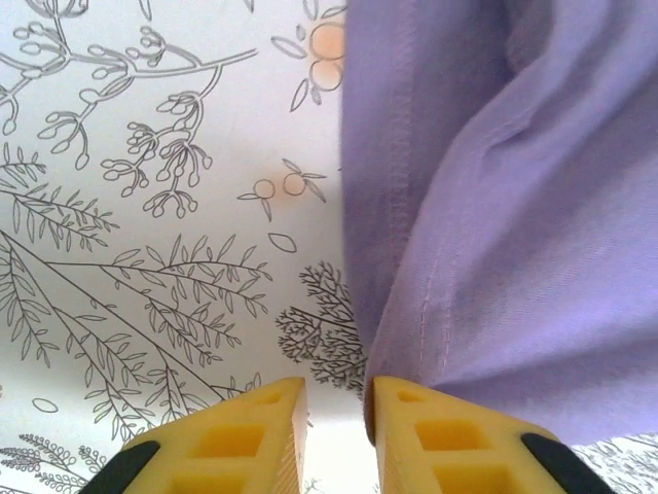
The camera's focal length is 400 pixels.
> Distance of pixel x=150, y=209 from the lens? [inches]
4.7 in or so.
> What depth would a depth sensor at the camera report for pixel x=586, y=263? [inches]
The depth is 4.5 in.
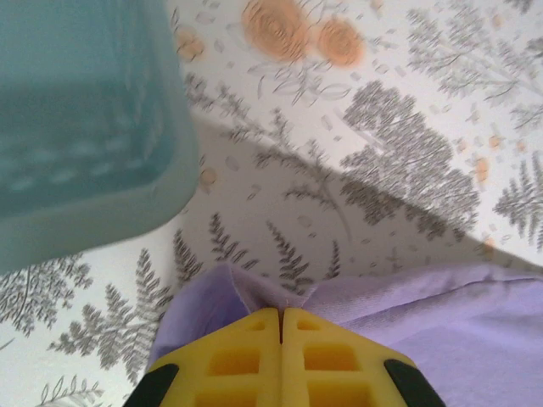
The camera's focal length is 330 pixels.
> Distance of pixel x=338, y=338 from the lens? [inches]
2.9 in or so.
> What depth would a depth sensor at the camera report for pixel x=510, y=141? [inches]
The depth is 10.2 in.
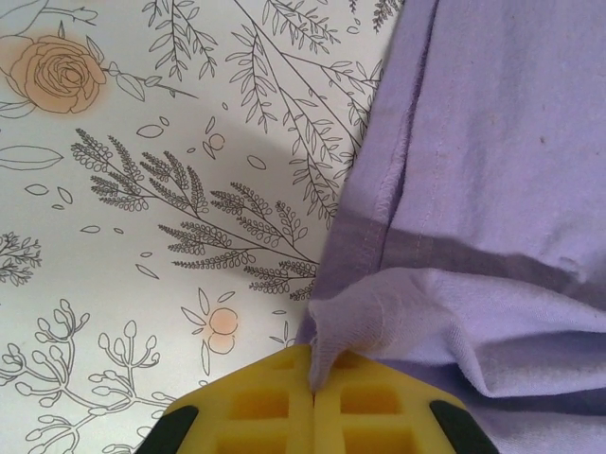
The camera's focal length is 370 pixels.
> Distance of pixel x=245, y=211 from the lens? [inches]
5.5 in or so.
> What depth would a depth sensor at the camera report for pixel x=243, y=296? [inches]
The depth is 5.5 in.
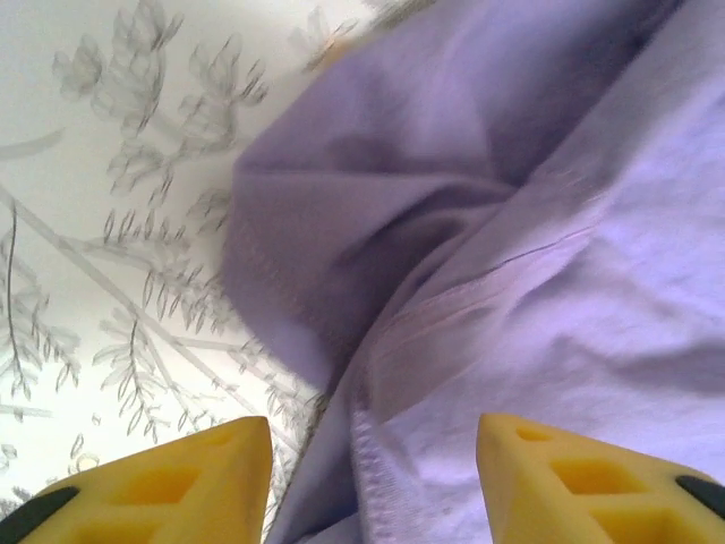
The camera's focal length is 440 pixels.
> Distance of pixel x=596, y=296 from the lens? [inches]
5.5 in or so.
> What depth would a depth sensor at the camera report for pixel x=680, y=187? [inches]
The depth is 5.8 in.
